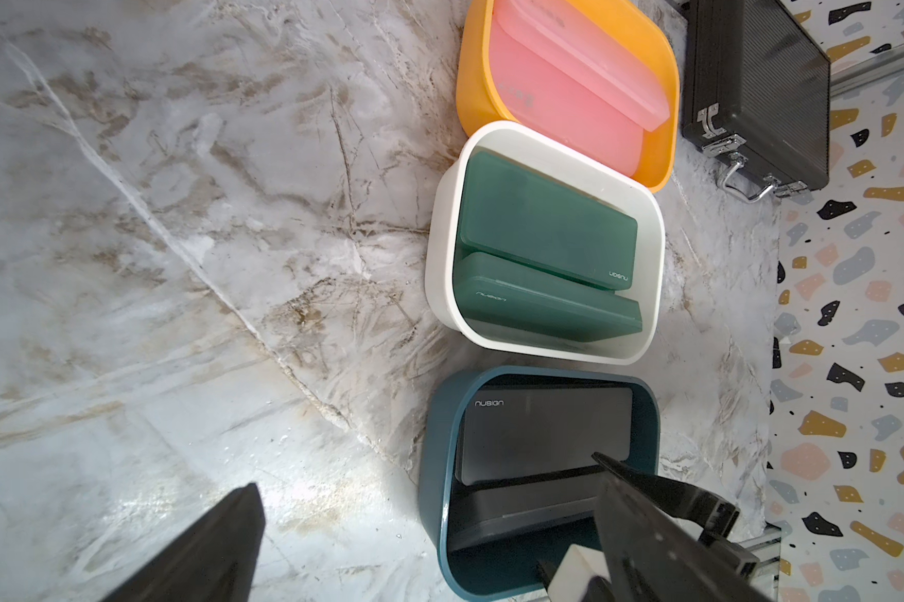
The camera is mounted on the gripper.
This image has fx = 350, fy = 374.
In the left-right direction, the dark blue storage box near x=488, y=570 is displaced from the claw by 1.8 inches to the right.
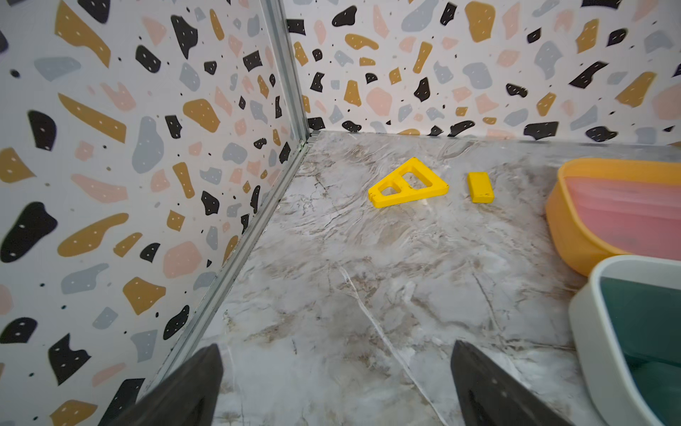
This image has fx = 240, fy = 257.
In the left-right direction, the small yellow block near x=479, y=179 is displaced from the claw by 9.5 inches to the right.
